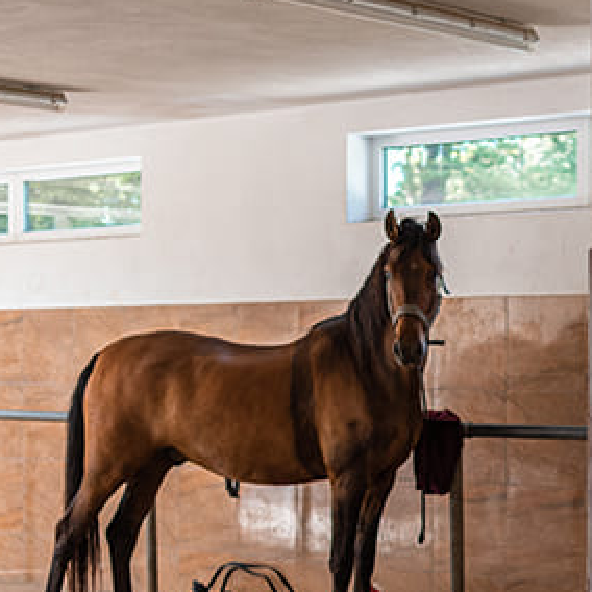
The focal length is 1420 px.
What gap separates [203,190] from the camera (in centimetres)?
714

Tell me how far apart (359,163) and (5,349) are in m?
2.46

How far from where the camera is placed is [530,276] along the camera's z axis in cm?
599

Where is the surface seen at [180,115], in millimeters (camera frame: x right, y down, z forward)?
(-565, -885, 7083)

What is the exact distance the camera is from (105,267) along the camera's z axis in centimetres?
753

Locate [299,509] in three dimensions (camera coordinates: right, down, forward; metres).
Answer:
(0.01, 1.00, 6.57)

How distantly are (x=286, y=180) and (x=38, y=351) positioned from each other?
1.85 metres

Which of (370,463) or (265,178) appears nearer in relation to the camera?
(370,463)

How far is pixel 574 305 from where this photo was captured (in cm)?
582

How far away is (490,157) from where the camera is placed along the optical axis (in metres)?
6.27

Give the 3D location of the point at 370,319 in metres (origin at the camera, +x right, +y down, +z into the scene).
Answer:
(0.28, 0.09, 5.27)

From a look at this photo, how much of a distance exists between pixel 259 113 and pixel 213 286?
88 cm

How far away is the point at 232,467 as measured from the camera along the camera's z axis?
5577 mm

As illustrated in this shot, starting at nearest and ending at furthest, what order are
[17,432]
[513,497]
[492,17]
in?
[492,17], [513,497], [17,432]

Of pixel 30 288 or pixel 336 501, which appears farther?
pixel 30 288

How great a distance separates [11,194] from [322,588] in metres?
3.09

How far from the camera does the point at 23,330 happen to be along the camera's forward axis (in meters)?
7.85

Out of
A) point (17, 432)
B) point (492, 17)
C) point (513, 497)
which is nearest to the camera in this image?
point (492, 17)

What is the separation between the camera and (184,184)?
7228 mm

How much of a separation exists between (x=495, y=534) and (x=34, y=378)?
9.66 feet

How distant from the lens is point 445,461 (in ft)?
17.8

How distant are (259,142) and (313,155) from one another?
344mm

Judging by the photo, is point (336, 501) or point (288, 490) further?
point (288, 490)
